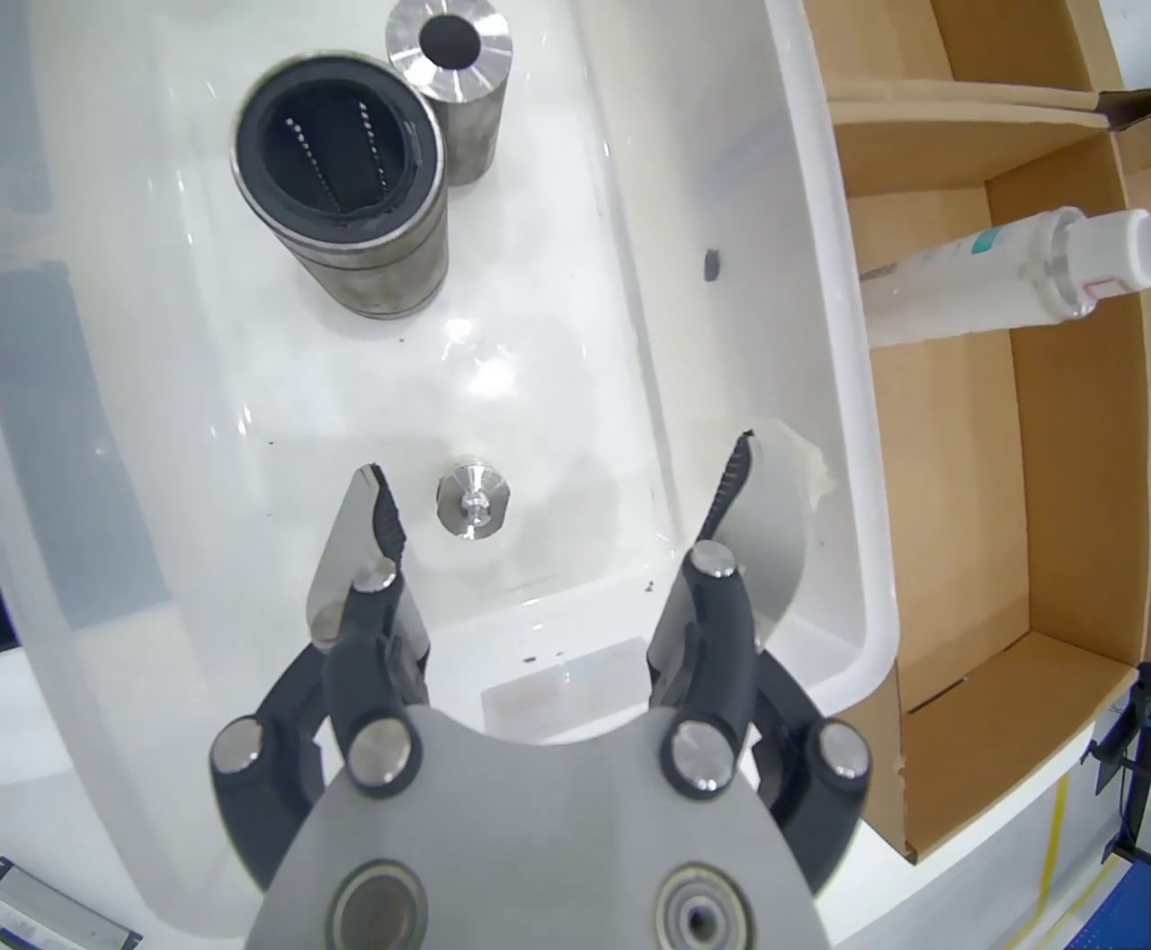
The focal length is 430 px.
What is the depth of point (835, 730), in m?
0.069
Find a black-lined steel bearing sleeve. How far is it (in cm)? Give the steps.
Position in the image: (344, 225)
Opposite edges: (283, 245), (432, 112)
Apparent span = sqrt((432 - 283)**2 + (245 - 112)**2) = 200 px
True span ~ 5.0 cm
Depth = focal length * true span / apparent span = 430 * 5.0 / 200 = 10.8 cm
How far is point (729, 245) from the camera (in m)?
0.135
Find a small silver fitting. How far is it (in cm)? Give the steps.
Position in the image: (473, 506)
Opposite edges: (462, 538), (480, 463)
Apparent span = sqrt((480 - 462)**2 + (538 - 463)**2) = 77 px
True span ~ 3.2 cm
Depth = focal length * true span / apparent span = 430 * 3.2 / 77 = 17.9 cm
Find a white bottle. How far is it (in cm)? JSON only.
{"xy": [991, 268], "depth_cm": 14.2}
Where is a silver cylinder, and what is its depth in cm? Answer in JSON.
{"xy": [454, 83], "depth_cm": 12.5}
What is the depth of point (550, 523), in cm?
19.6
